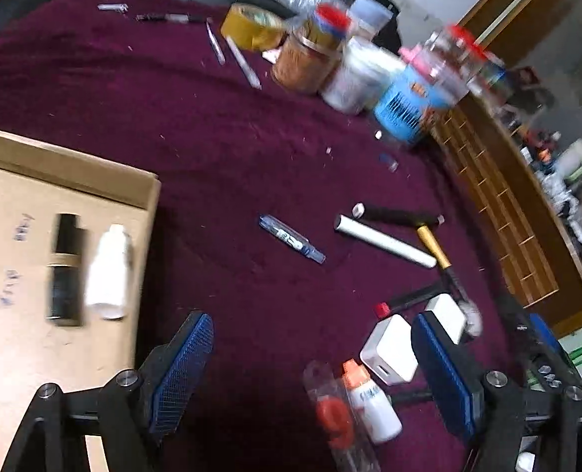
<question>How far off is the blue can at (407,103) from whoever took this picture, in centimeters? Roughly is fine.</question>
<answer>40</answer>
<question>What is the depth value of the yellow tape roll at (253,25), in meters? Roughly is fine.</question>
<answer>0.40</answer>
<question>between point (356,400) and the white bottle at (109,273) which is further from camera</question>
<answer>point (356,400)</answer>
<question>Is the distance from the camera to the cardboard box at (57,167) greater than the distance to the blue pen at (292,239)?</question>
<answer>No</answer>
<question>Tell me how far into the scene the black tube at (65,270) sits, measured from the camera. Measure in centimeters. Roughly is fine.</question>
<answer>15</answer>
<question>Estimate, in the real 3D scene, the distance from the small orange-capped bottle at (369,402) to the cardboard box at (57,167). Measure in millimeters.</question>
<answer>286</answer>
